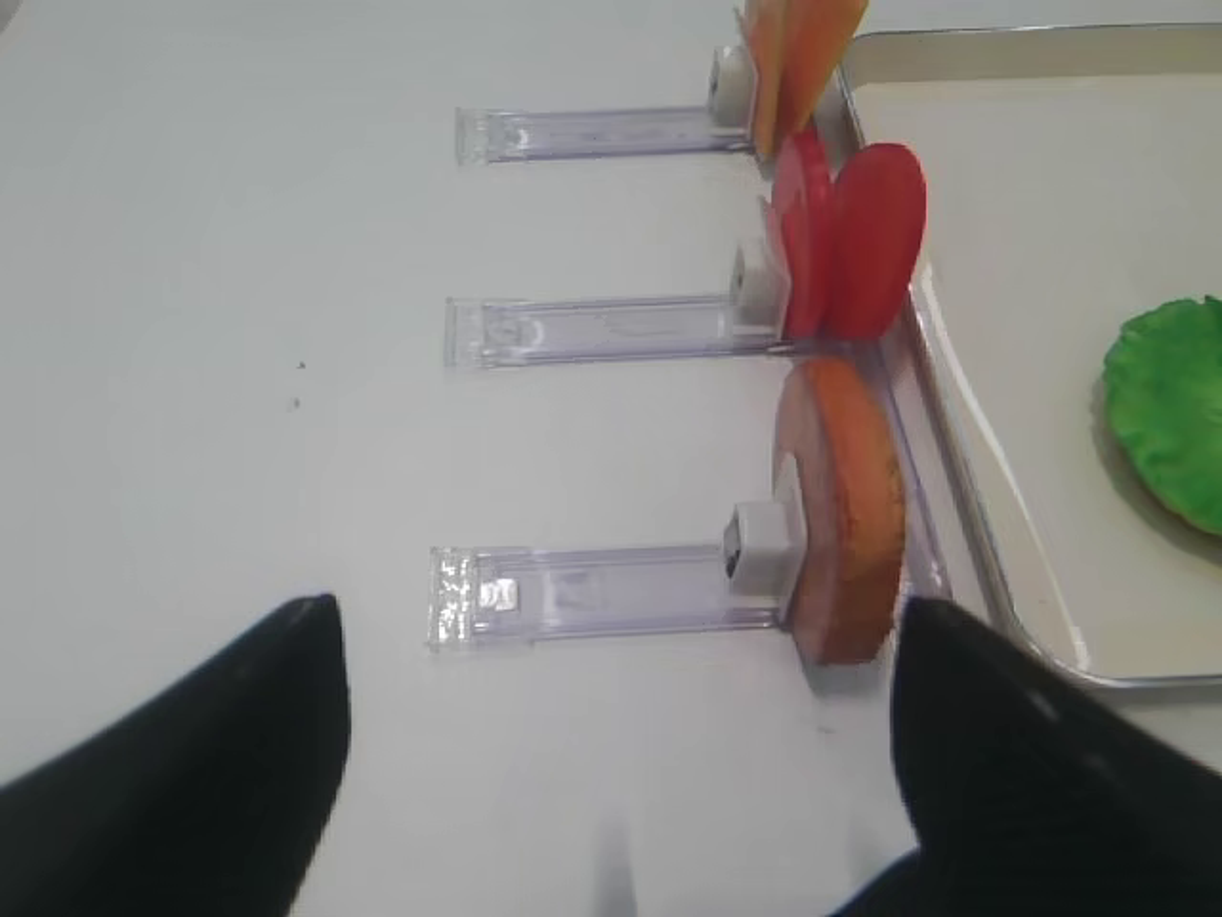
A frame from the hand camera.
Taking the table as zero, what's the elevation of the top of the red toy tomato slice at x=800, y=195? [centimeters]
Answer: 8
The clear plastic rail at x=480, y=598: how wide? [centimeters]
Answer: 3
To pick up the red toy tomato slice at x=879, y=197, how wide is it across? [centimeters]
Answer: 3
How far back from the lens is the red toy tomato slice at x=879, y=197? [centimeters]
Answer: 36
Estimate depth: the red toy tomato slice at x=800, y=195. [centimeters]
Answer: 36
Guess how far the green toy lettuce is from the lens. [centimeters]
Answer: 38
